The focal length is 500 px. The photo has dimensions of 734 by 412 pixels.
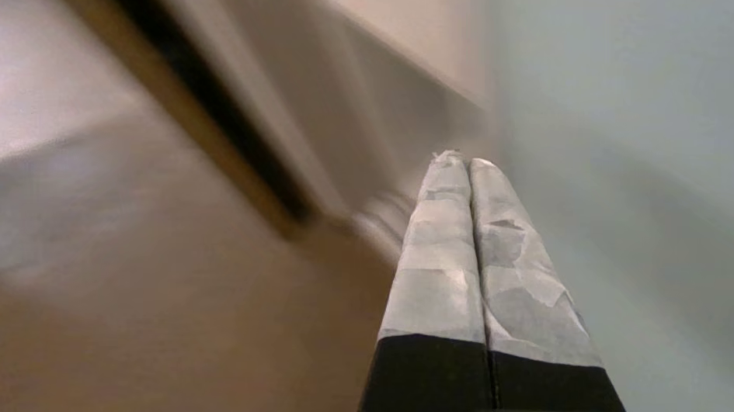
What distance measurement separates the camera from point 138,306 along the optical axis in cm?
118.1

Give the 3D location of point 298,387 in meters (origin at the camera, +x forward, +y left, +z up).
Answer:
(0.948, 0.124, -0.336)

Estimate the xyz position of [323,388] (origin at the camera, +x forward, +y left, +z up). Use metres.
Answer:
(0.932, 0.078, -0.333)

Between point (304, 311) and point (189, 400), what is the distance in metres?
0.271

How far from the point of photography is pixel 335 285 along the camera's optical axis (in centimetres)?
105.2

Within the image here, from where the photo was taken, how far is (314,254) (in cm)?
112.1

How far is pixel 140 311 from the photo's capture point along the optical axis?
3.844 feet

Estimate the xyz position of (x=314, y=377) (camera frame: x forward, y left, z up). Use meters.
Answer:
(0.950, 0.095, -0.319)

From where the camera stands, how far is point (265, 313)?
42.10 inches

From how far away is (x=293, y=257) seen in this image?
1.129 m

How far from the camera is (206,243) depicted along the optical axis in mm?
1231

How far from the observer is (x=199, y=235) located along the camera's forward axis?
1253mm

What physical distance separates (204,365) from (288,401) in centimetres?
21.1

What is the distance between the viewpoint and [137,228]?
4.359ft
